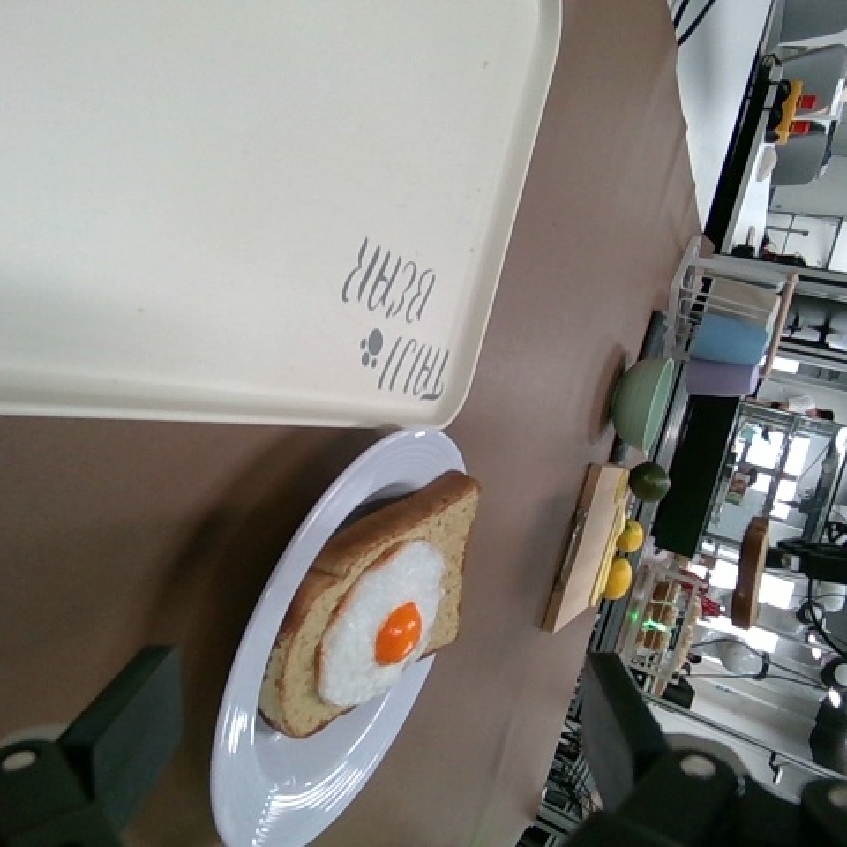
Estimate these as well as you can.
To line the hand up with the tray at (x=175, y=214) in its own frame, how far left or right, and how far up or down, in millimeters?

left by 67 millimeters / up by 125 millimeters

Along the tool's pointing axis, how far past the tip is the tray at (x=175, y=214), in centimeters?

approximately 5.6 centimeters

